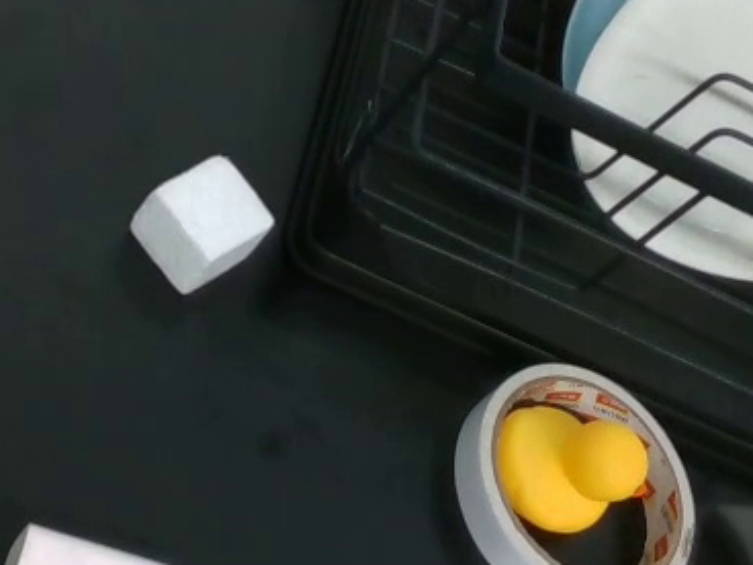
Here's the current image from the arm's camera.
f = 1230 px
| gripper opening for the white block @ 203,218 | 0.045 m |
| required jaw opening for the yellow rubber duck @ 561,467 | 0.051 m |
